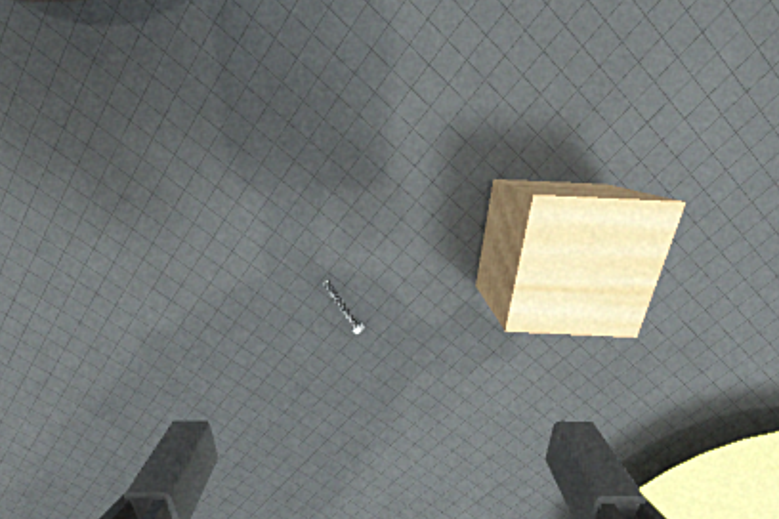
In my own camera frame, to point at the cube located at (573, 256) I have to go up.
In my own camera frame, to point at point (673, 46) I have to go up.
In my own camera frame, to point at point (390, 39) I have to go up.
Straight-line range from the fingertips to the bolt located at (344, 308): 8.0 centimetres.
Measured left/right from the fingertips, the cube located at (573, 256) sits 5.4 centimetres to the right.
Along the gripper's pointing direction, the cube located at (573, 256) lies ahead of the fingertips by 4.4 centimetres.
The lateral shift required before the jaws line up with point (673, 46) is 9.0 centimetres to the right.
